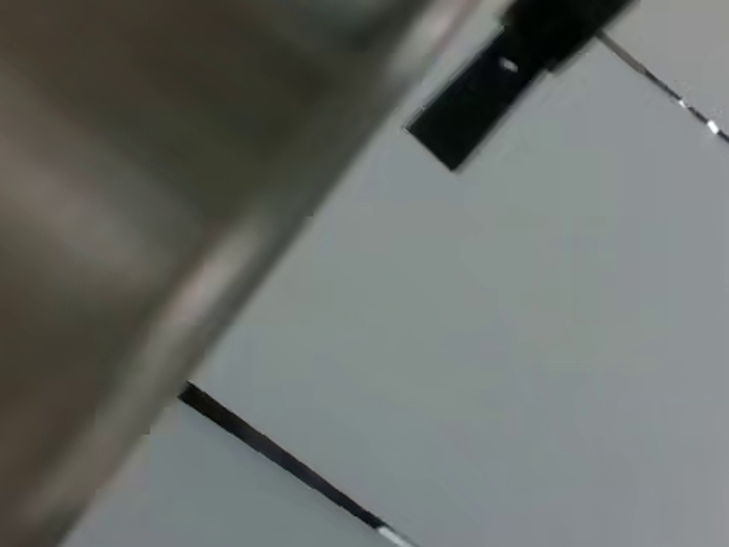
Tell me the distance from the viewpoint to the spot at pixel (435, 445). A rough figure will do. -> 82 cm
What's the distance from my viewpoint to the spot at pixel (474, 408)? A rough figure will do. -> 80 cm
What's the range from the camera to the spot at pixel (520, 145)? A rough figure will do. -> 73 cm
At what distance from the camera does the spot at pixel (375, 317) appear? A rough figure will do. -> 79 cm
